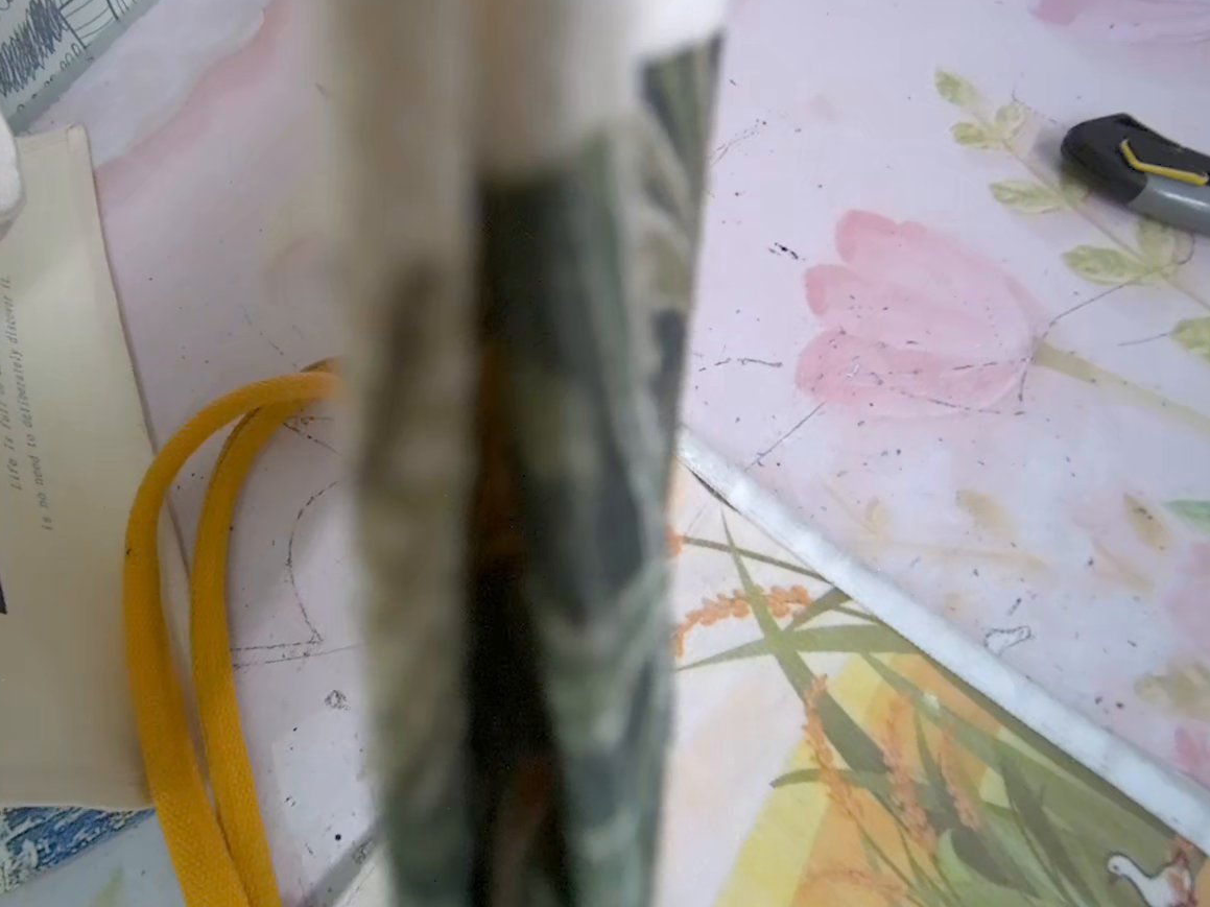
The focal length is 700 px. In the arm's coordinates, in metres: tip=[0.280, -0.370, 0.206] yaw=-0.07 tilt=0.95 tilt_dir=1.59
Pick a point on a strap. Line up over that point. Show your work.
Strap: pixel (223, 869)
Going straight down, the gripper lands at: (577, 770)
Offset right in the picture ≈ -0.123 m
Offset up in the picture ≈ -0.028 m
Picture right, in the arm's axes = (cos(yaw), sin(yaw)) = (cos(-0.07), sin(-0.07)) = (0.998, -0.070)
Picture up, in the arm's axes = (-sin(yaw), cos(yaw)) = (0.070, 0.998)
Move = offset right × picture right + offset up × picture up = -0.123 × (0.998, -0.070) + (-0.028) × (0.070, 0.998) = (-0.125, -0.019) m
Target = tip + move = (0.280, -0.370) + (-0.125, -0.019) = (0.155, -0.389) m
Distance to move = √((-0.125)² + (-0.019)²) = 0.126 m
Lined up to begin with (within 0.02 m)? 0.126 ≥ 0.02, so no
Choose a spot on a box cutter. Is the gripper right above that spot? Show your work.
Box cutter: pixel (1205, 195)
Going straight down, the gripper lands at: (577, 770)
Offset right in the picture ≈ 0.284 m
Offset up in the picture ≈ 0.208 m
Picture right, in the arm's axes = (cos(yaw), sin(yaw)) = (cos(-0.07), sin(-0.07)) = (0.998, -0.070)
Picture up, in the arm's axes = (-sin(yaw), cos(yaw)) = (0.070, 0.998)
Move = offset right × picture right + offset up × picture up = 0.284 × (0.998, -0.070) + 0.208 × (0.070, 0.998) = (0.298, 0.188) m
Target = tip + move = (0.280, -0.370) + (0.298, 0.188) = (0.578, -0.182) m
Distance to move = √(0.298² + 0.188²) = 0.352 m
Lined up (within 0.02 m)? 0.352 ≥ 0.02, so no
